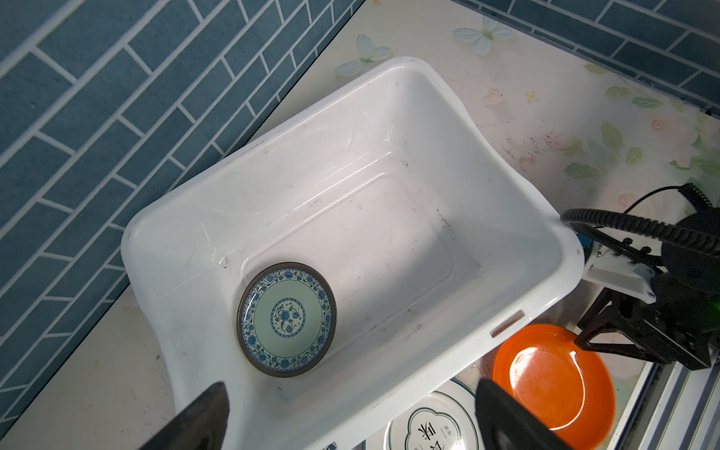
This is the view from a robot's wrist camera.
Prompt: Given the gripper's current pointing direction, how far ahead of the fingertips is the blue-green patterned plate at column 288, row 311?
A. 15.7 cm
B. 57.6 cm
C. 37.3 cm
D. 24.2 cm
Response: D

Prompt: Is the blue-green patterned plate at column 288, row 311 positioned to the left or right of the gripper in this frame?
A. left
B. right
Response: A

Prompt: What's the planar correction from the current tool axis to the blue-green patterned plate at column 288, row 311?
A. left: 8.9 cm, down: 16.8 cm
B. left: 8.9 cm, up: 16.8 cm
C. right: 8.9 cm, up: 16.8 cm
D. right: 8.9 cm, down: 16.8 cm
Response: A

